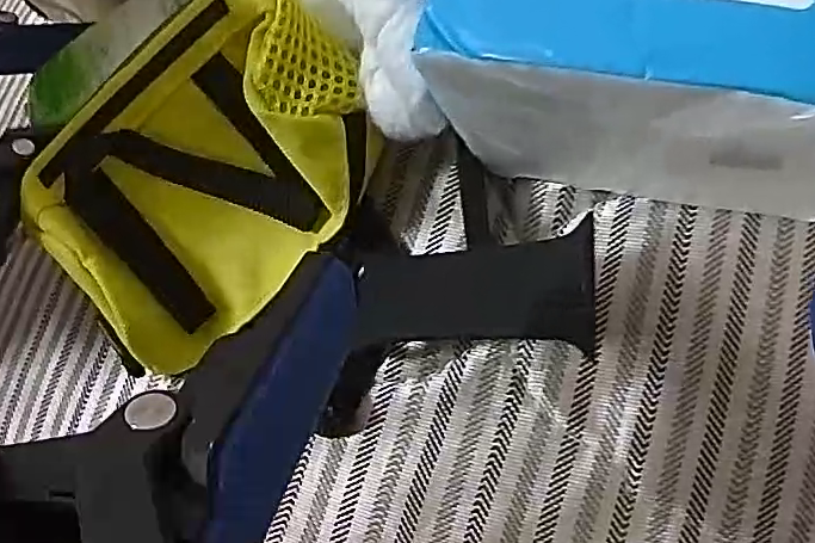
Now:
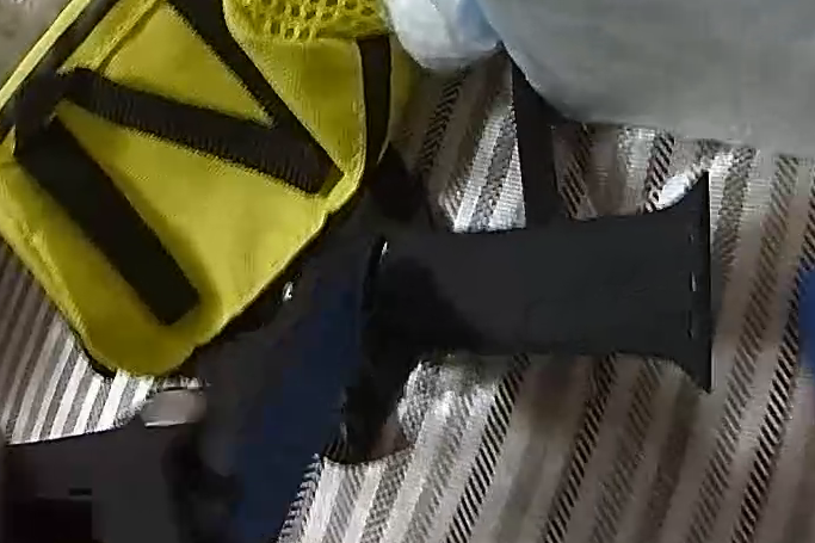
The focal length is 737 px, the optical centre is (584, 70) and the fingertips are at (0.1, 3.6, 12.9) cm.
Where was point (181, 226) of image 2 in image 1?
[201, 254]
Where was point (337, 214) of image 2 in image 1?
[327, 244]
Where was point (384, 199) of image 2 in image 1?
[359, 233]
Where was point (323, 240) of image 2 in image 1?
[309, 265]
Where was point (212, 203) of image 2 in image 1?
[227, 237]
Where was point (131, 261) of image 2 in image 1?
[160, 282]
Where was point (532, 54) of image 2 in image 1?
[471, 130]
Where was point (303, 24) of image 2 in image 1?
[304, 104]
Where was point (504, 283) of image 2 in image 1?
[452, 289]
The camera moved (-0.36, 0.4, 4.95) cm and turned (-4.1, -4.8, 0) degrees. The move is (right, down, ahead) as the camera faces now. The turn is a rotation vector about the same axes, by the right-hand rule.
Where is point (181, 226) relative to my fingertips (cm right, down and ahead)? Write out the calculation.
In image 1: (201, 254)
Lens distortion: large, but it has little effect on this depth
Corrected for the turn = (201, 254) rotated by (4.1, 4.8, 0) degrees = (281, 193)
Shift in x = 281 - 181 = 100 px
Pixels from centre = 281 - 584 = -303 px
Depth = (focal length * move right - pixels from centre * move ahead) / shift = (737 * (-0.36) - (-303) * 4.95) / 100 = (-265.32 - (-1499.85)) / 100 = 1234.53 / 100 = 12.3 cm
Right of the camera ~ -7.6 cm
Down from the camera ~ 3.0 cm
Offset = (right, down, depth) - fingertips = (-7.6, 3.0, 12.3) - (0.1, 3.6, 12.9) = (-7.7, -0.6, -0.6) cm
Between the fingers? no
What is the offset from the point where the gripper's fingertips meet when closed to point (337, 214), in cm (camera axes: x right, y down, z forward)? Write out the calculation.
In image 1: (327, 244)
Lens distortion: too large to triangulate
Depth by eye ~ 13.7 cm
Right of the camera ~ -4.8 cm
Down from the camera ~ 2.8 cm
Offset = (right, down, depth) - fingertips = (-4.8, 2.8, 13.7) - (0.1, 3.6, 12.9) = (-4.9, -0.8, 0.8) cm
Between the fingers? maybe
